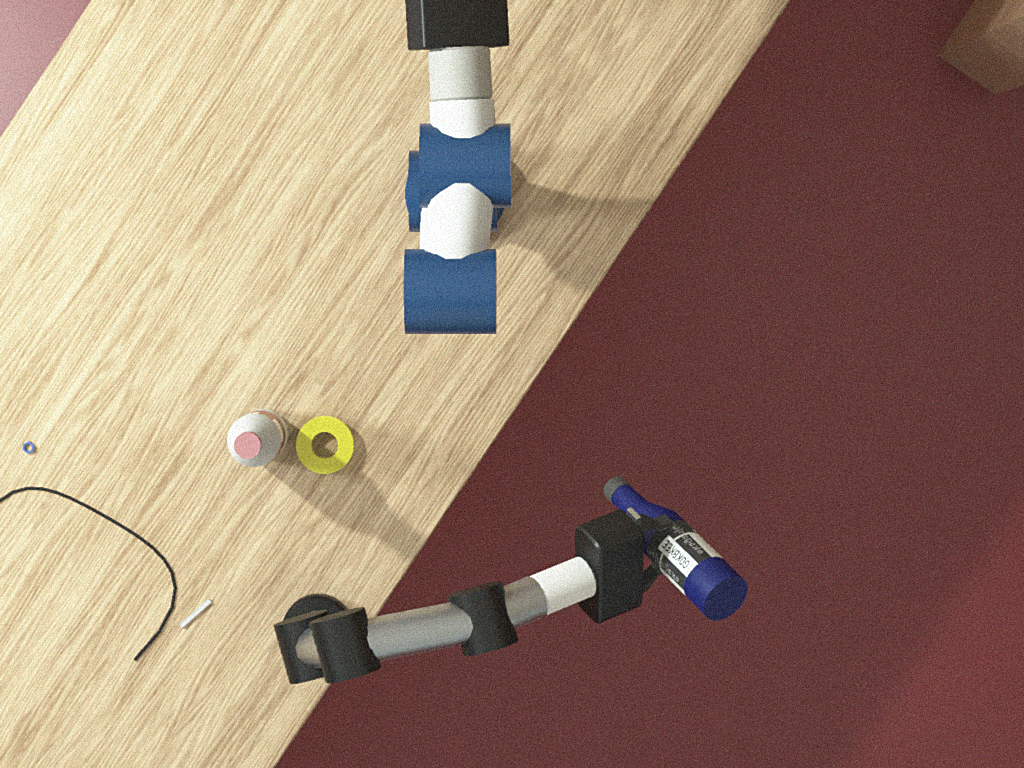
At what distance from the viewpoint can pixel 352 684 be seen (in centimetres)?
461.7

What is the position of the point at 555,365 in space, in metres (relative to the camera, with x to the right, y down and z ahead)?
(0.060, -0.025, 4.600)

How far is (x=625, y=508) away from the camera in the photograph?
12.704ft

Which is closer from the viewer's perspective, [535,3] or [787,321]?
[535,3]

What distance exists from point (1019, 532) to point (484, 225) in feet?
4.289

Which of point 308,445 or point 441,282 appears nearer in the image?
point 441,282

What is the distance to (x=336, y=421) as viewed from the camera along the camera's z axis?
393.8 cm

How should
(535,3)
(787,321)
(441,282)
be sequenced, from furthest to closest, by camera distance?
1. (787,321)
2. (535,3)
3. (441,282)

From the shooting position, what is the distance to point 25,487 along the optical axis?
3.957 meters

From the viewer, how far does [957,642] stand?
4.615 m

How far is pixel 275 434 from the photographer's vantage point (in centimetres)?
381.0

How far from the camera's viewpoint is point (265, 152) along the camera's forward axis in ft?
12.940

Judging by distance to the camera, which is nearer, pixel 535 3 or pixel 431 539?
pixel 535 3

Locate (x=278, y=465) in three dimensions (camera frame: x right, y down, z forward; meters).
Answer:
(-0.276, 0.096, 3.959)

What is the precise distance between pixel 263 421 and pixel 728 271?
998 mm

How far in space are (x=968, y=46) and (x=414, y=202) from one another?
0.948 meters

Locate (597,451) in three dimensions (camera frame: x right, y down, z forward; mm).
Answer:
(118, 93, 4604)

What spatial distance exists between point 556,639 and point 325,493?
0.747 m

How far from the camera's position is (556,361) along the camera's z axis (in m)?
4.599

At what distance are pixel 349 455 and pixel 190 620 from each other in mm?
273

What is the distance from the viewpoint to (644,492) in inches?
181.36

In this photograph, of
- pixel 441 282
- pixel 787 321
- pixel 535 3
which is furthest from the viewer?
pixel 787 321

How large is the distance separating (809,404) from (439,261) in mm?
1157
